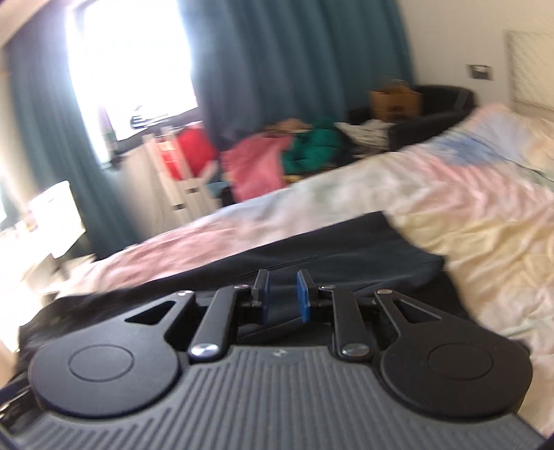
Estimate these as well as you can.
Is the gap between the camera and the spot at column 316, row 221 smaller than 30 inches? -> yes
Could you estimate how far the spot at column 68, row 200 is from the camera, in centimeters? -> about 128.2 centimeters
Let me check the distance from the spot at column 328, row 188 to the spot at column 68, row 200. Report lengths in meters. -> about 1.664 meters
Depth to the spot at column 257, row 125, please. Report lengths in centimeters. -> about 153.2 centimeters
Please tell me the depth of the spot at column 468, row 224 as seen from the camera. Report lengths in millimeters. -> about 400 millimeters
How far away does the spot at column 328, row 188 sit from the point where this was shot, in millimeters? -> about 638 millimeters
